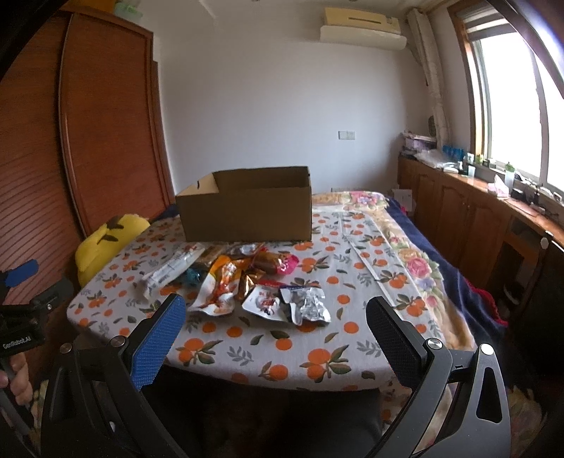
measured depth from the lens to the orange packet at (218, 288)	13 inches
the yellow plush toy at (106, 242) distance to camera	25 inches
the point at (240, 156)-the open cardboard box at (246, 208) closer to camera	The open cardboard box at (246, 208)
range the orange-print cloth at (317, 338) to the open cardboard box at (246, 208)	12 inches
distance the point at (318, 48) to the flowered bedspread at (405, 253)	81 inches
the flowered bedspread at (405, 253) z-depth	32 inches
